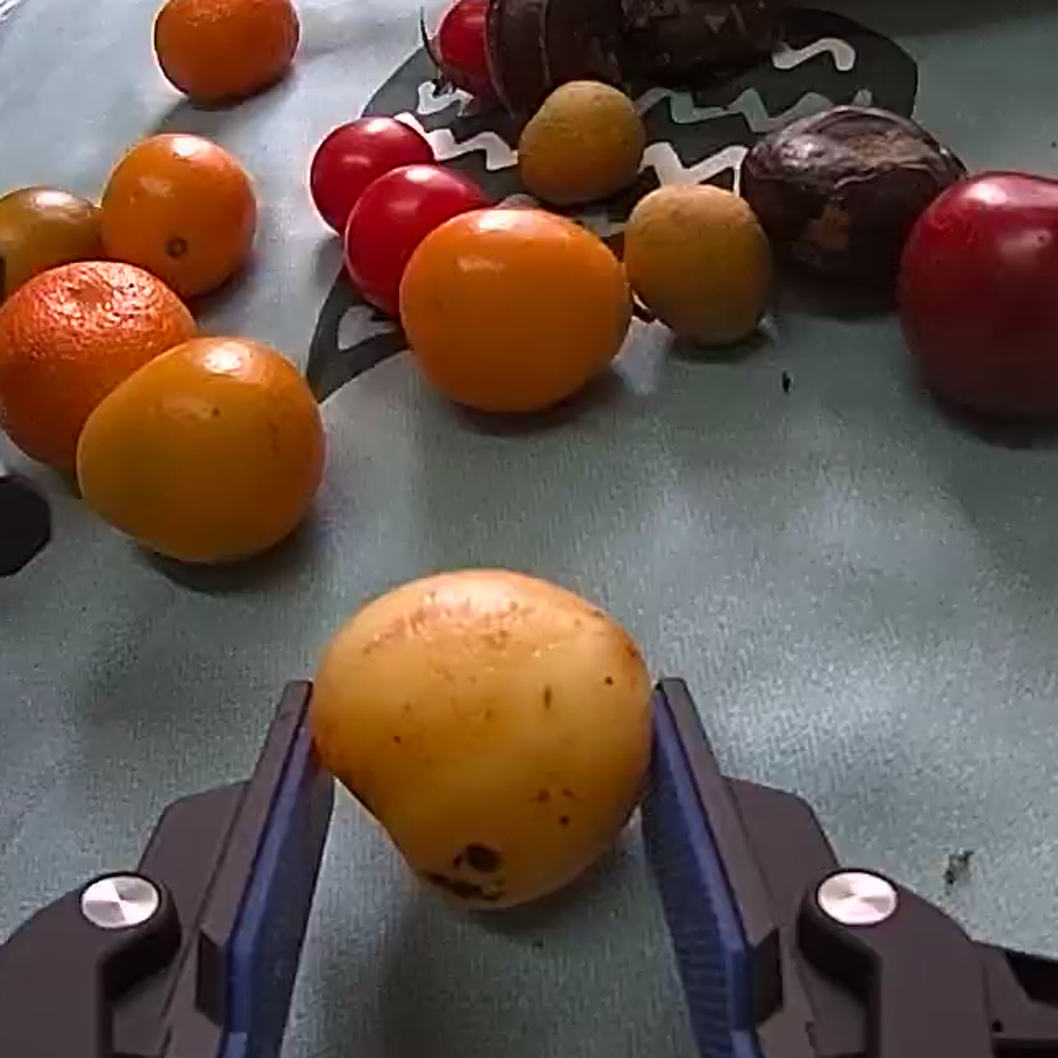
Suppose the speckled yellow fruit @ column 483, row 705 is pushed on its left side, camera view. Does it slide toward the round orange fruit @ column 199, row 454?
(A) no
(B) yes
A
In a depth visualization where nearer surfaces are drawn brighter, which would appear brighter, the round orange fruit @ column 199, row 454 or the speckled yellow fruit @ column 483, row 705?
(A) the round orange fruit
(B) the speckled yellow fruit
B
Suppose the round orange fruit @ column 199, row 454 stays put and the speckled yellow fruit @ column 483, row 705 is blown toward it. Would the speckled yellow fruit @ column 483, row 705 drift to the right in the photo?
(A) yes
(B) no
B
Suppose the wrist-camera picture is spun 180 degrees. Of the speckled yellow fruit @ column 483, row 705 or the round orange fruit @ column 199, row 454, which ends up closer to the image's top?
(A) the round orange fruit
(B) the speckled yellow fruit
B
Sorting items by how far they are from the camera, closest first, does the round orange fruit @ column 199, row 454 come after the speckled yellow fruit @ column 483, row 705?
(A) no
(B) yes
B
